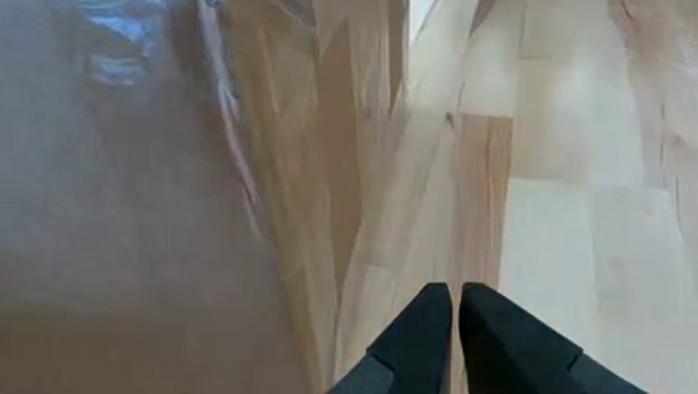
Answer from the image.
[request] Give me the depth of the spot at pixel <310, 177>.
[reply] 6.0 inches
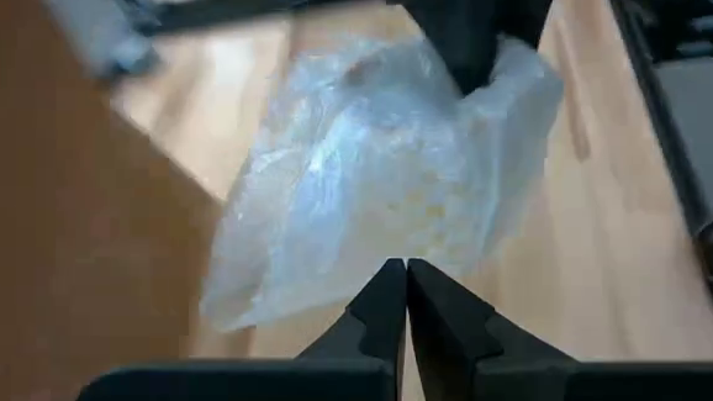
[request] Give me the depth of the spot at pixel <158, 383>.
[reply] 1.4 inches
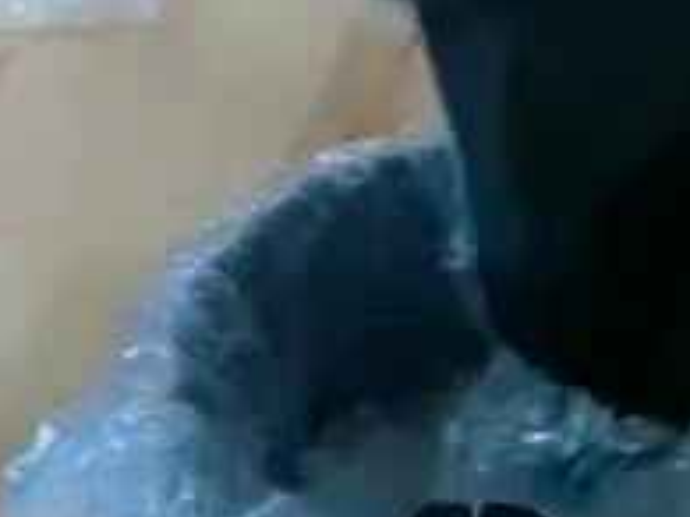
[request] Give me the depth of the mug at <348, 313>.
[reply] 5.8 inches
